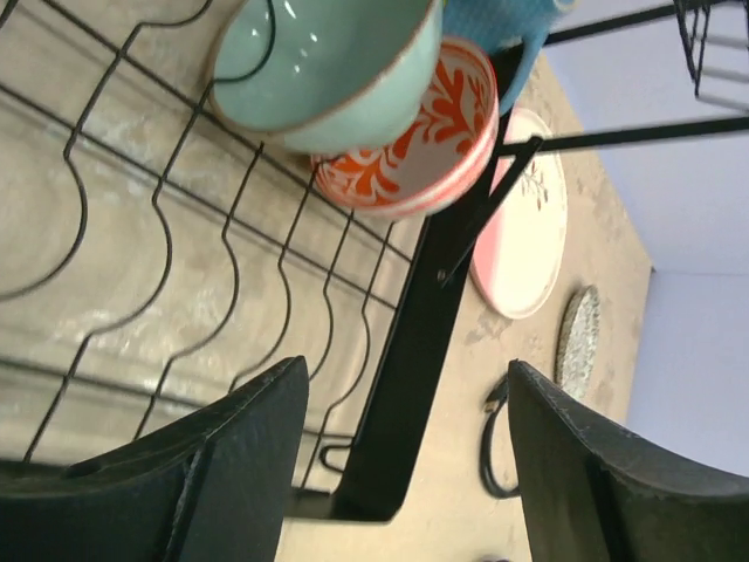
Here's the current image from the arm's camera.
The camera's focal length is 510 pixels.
If the gripper must move toward the blue dotted mug, should it shift right or left in this view?
(A) right
(B) left
Answer: A
If the blue dotted mug were pushed sideways toward the image's nearest edge, would it go left or right?
(A) right
(B) left
Answer: A
